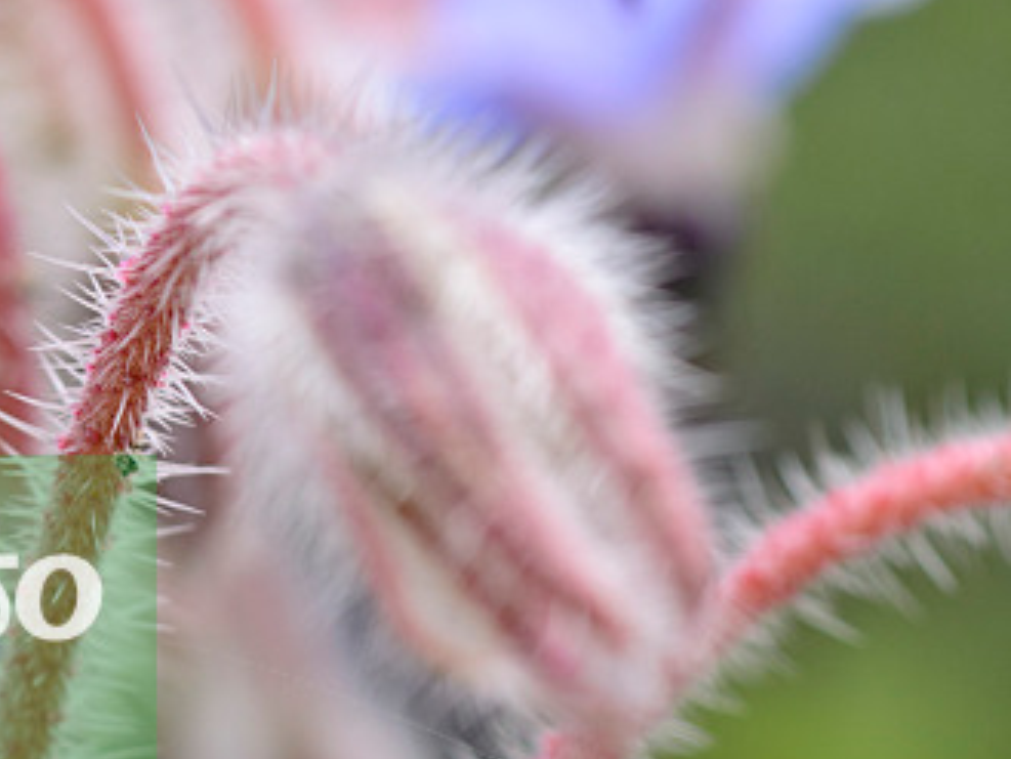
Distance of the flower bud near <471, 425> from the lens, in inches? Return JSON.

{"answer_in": 4.3}

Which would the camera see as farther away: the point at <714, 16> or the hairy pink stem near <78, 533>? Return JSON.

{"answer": "point at <714, 16>"}

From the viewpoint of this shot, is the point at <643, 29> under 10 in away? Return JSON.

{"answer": true}

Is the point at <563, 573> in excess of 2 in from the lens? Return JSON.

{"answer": true}

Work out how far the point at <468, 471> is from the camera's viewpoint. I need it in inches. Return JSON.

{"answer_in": 4.3}

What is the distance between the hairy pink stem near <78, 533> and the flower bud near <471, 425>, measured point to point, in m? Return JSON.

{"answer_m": 0.018}

